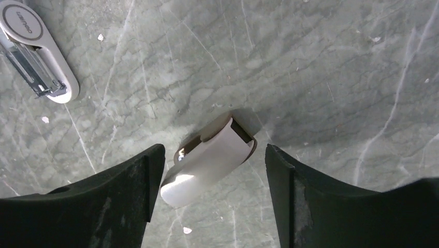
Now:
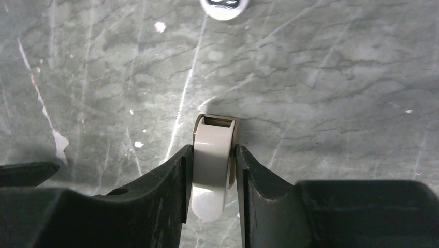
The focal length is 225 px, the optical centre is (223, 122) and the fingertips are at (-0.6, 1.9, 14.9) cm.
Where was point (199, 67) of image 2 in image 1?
[83, 135]
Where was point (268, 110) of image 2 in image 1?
[142, 145]
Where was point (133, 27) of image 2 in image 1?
[32, 126]
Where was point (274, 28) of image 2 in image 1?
[104, 90]
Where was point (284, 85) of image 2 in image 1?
[138, 124]
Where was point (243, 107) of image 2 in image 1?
[126, 150]
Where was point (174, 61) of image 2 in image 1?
[68, 138]
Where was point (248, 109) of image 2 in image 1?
[130, 150]
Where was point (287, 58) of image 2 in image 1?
[126, 105]
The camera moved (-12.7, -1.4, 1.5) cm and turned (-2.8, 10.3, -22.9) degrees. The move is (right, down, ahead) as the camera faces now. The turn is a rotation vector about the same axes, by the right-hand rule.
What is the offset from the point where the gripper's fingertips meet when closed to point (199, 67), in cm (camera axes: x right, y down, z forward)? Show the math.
Match in image 1: (83, 135)
Lens distortion: small
With the camera's turn undone = (83, 135) rotated by (2.8, -10.3, 22.9) degrees = (29, 53)
Parallax in x = 29 − 199 = -170 px
Pixels from centre = 29 − 223 = -194 px
Depth = (focal length × move right − pixels from centre × move ahead) ÷ parallax = (225 × (-12.7) − (-194) × 1.5) ÷ (-170) = (-2857.5 − (-291)) ÷ (-170) = -2566.5 ÷ (-170) = 15.1 cm
Right of the camera = (x − centre x) × depth ÷ focal length = (199 − 223) × 15.1 ÷ 225 = -1.6 cm
Down from the camera = (y − centre y) × depth ÷ focal length = (67 − 122) × 15.1 ÷ 225 = -3.7 cm
From the fingertips = (right, down, depth) − fingertips = (-1.6, -3.7, 15.1) − (-0.6, 1.9, 14.9) = (-1.0, -5.6, 0.2) cm
If I closed now, would that point be between the fingertips? no
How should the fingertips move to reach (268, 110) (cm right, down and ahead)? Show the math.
Match in image 1: (142, 145)
Lens distortion: small
With the camera's turn undone = (142, 145) rotated by (2.8, -10.3, 22.9) degrees = (93, 91)
Parallax in x = 93 − 268 = -175 px
Pixels from centre = 93 − 223 = -130 px
Depth = (focal length × move right − pixels from centre × move ahead) ÷ parallax = (225 × (-12.7) − (-130) × 1.5) ÷ (-175) = (-2857.5 − (-195)) ÷ (-175) = -2662.5 ÷ (-175) = 15.2 cm
Right of the camera = (x − centre x) × depth ÷ focal length = (268 − 223) × 15.2 ÷ 225 = 3.0 cm
Down from the camera = (y − centre y) × depth ÷ focal length = (110 − 122) × 15.2 ÷ 225 = -0.8 cm
From the fingertips = (right, down, depth) − fingertips = (3.0, -0.8, 15.2) − (-0.6, 1.9, 14.9) = (3.6, -2.7, 0.3) cm
If I closed now, would that point be between the fingertips? no
